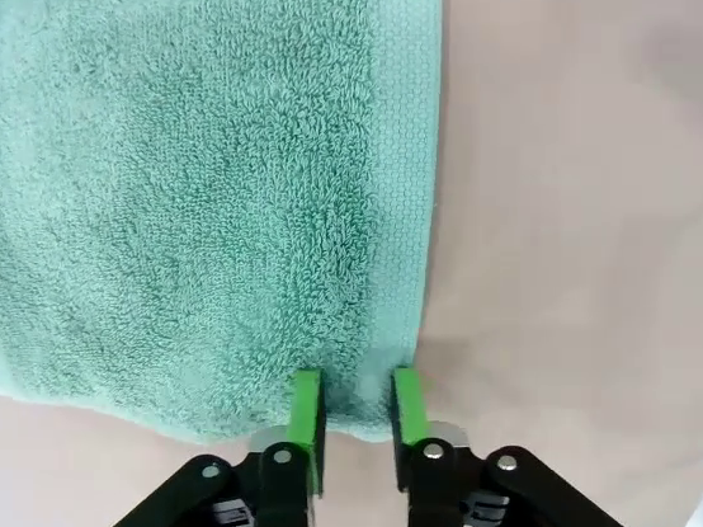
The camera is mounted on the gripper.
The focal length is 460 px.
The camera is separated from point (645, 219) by 0.13 meters.
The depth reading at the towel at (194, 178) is 0.14 meters.
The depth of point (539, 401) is 0.15 meters.
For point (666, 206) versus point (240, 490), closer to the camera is point (240, 490).
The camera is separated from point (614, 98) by 0.12 meters.
